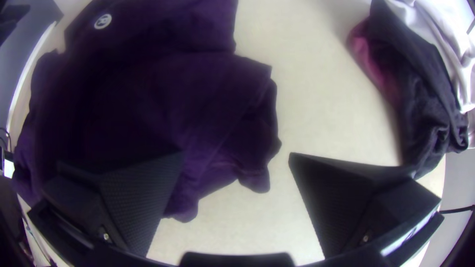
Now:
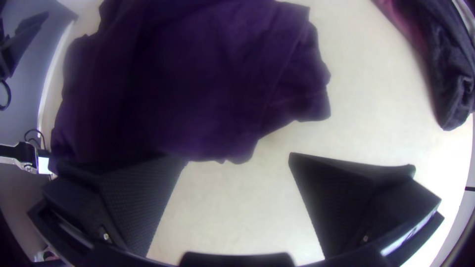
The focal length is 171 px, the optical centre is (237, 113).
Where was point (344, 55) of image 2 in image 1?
[305, 113]
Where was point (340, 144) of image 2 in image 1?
[289, 207]
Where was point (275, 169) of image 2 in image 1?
[219, 227]
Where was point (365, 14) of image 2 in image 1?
[337, 65]
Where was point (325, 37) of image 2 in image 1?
[286, 93]
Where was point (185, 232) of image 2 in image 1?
out of view
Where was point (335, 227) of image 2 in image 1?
on the gripper
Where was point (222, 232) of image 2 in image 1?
out of view
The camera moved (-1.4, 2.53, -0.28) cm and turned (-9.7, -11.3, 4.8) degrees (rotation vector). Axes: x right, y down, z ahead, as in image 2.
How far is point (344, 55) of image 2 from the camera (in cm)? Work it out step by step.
In image 1: (305, 113)
Lens distortion: too large to triangulate
Estimated depth ~ 12.9 cm
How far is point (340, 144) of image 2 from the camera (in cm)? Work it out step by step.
In image 1: (289, 207)
Lens distortion: too large to triangulate
Estimated depth ~ 11.8 cm
